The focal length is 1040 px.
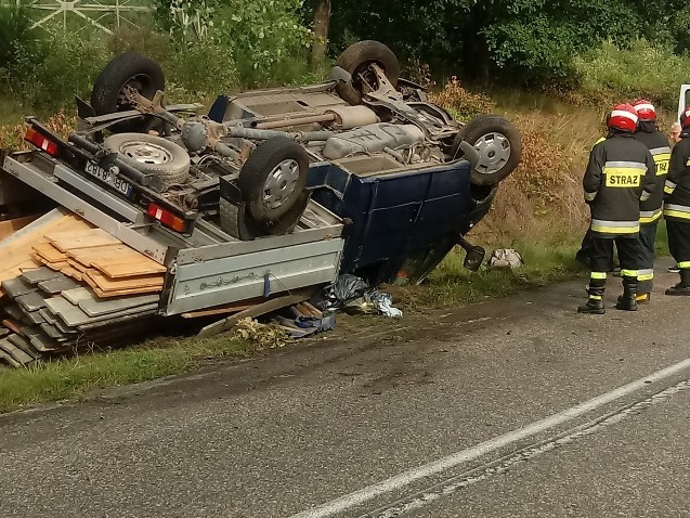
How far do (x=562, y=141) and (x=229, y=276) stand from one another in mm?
9646

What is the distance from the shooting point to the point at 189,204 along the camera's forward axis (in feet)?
24.7

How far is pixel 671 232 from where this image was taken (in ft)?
33.3

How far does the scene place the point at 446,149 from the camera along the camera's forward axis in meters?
9.50

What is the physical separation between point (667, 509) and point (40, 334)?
4010 mm

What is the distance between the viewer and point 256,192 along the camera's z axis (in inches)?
284

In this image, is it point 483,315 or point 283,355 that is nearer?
point 283,355

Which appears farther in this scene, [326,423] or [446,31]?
[446,31]

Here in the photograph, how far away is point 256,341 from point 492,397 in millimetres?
1927

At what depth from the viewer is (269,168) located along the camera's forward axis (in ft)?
23.8

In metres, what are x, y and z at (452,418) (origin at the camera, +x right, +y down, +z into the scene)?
(0.59, 0.87, 5.66)

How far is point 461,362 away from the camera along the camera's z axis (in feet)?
22.8

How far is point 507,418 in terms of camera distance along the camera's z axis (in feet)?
18.6

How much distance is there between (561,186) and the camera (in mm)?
13896

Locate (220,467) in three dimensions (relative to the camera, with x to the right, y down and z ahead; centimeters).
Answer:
(-58, 97, 485)

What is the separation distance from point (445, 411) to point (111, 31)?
924 centimetres

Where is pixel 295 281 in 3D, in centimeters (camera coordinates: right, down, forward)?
(-37, 16, 773)

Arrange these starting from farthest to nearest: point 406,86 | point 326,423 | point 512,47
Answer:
point 512,47 > point 406,86 > point 326,423

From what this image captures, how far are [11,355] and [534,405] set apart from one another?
10.7 ft

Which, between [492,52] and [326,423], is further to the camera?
[492,52]

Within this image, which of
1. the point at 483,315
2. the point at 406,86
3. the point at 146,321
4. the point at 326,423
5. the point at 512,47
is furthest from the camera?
the point at 512,47

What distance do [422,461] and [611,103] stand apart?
15.3 metres

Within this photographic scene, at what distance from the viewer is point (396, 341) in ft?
25.0
